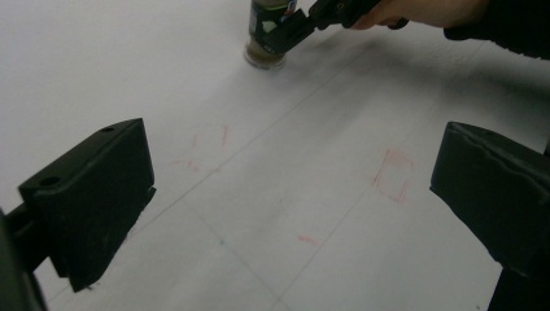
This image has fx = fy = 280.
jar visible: Yes.
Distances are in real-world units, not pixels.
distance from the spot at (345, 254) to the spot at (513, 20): 240 mm.
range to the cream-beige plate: Cream-beige plate not visible.
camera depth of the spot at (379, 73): 295 mm.
